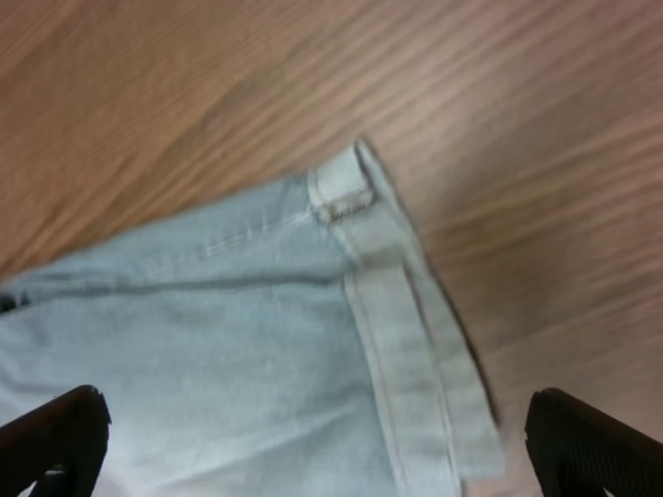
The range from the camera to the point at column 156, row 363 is 30.6 centimetres.
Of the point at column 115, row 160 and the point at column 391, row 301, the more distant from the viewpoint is the point at column 115, row 160.
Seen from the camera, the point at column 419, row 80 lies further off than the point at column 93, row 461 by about 14.8 centimetres.
